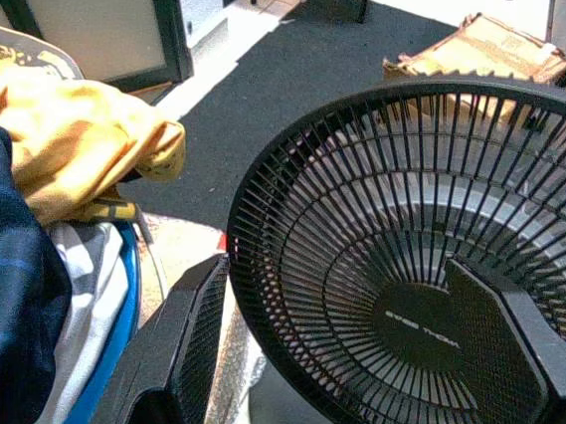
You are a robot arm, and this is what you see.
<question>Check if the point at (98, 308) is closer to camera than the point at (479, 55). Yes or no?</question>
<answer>Yes</answer>
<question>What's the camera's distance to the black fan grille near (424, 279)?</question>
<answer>The depth is 25.7 centimeters.</answer>
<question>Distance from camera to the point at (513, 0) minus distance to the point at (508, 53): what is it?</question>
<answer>By about 56.1 centimeters.</answer>
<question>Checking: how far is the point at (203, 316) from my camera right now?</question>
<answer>Maybe 8.8 centimeters.</answer>
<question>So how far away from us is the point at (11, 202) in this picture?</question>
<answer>The camera is 15.1 centimeters from the point at (11, 202).</answer>
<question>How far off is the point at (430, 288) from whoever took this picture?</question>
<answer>About 25.5 centimeters.</answer>
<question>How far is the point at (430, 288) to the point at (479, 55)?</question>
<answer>I get 85.1 centimeters.</answer>
